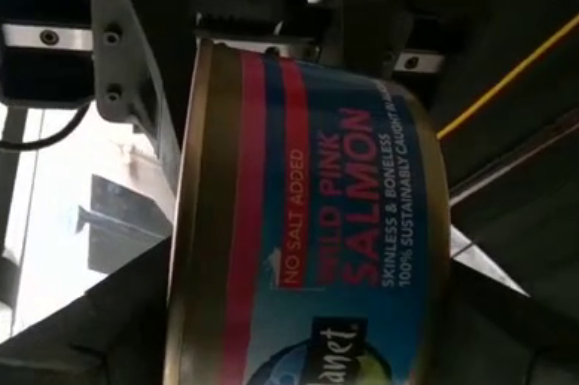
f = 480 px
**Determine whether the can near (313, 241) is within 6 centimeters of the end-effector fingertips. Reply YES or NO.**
YES

